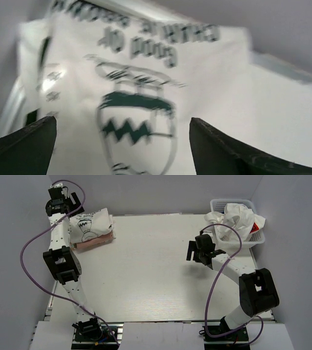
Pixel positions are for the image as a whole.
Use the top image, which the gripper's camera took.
| the white t-shirt at (141, 87) lateral offset relative to the gripper (centimetres) | 1.6 right |
| approach-axis distance from the gripper tips to the white t-shirt at (141, 87) (centimetres) | 8.7 |
